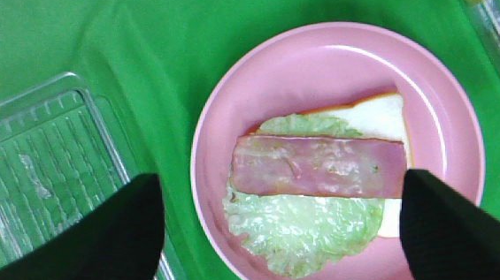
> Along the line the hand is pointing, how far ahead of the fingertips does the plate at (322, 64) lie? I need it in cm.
21.4
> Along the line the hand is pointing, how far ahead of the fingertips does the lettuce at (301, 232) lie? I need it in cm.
15.7
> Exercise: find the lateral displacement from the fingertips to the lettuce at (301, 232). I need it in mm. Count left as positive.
-17
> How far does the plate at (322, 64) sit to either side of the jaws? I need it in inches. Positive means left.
-1.4
